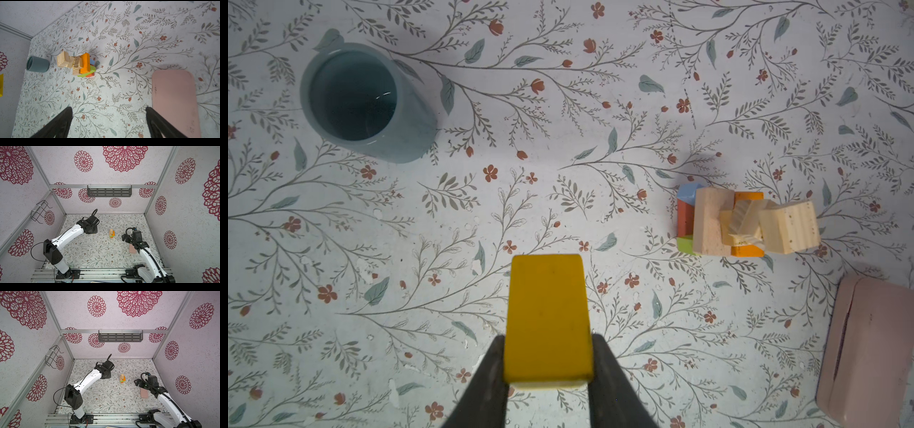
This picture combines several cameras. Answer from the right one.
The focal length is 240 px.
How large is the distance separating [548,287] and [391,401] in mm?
288

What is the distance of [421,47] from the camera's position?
0.26 metres

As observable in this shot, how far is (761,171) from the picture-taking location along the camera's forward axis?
0.29 meters

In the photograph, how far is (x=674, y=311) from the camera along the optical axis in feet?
0.93

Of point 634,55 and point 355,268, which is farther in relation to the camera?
point 634,55

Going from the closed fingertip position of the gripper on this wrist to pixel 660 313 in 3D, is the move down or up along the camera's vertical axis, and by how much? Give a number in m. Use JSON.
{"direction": "down", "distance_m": 0.061}

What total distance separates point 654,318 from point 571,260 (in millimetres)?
236

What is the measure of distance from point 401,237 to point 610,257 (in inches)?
9.06

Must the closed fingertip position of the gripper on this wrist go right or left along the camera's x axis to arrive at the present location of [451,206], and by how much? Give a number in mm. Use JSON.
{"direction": "left", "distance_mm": 107}

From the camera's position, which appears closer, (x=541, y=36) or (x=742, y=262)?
(x=541, y=36)

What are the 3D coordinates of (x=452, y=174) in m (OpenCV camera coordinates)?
(-0.107, -0.038, 0.263)

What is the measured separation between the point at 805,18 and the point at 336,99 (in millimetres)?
522

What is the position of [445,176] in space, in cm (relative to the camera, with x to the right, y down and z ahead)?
(-11.5, -3.6, 26.3)

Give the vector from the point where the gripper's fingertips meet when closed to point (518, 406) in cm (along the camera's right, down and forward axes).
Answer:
(-3.5, 15.3, 17.5)

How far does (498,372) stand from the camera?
7.4cm

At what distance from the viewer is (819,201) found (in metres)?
0.30

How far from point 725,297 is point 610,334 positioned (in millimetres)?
147

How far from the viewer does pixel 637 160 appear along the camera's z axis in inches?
11.01

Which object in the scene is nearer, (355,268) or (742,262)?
(355,268)

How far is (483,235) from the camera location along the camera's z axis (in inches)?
10.48

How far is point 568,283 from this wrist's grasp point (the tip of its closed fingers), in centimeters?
2.6

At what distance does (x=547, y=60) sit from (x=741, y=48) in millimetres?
236

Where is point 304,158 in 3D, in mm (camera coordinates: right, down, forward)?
(-259, -53, 252)

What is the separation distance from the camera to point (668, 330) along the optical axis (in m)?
0.28

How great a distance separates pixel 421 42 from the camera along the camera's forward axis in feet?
0.85
